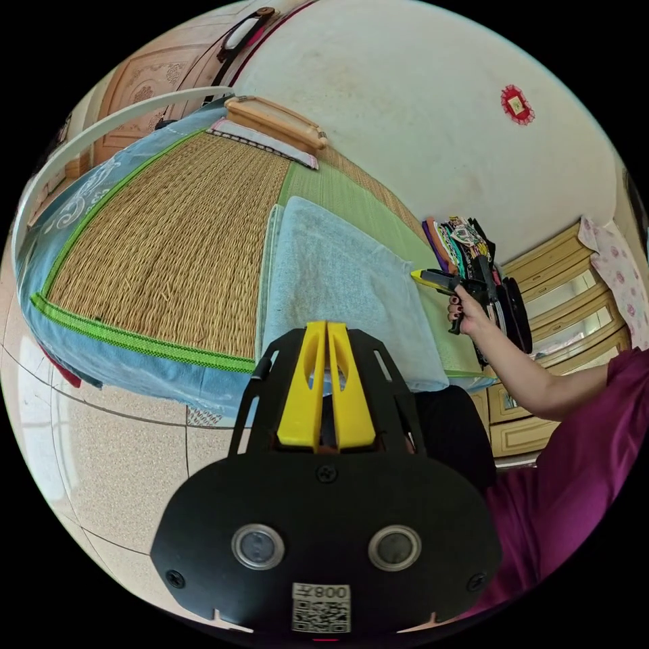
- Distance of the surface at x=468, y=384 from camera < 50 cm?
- No.
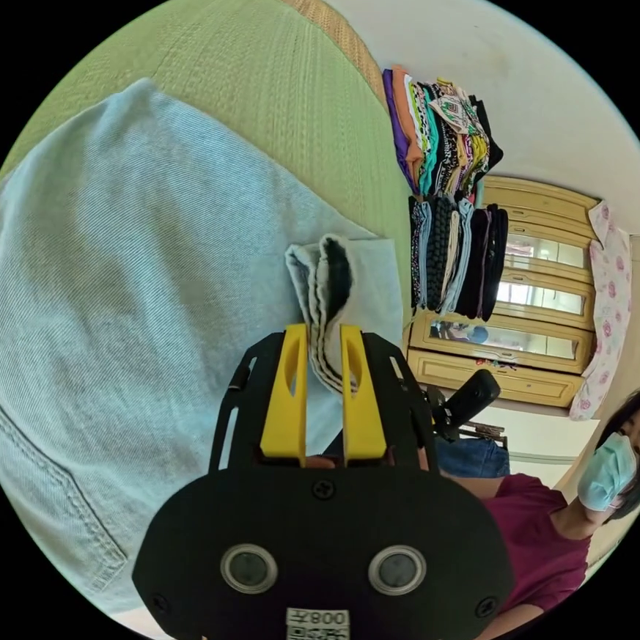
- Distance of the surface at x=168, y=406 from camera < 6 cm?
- No.
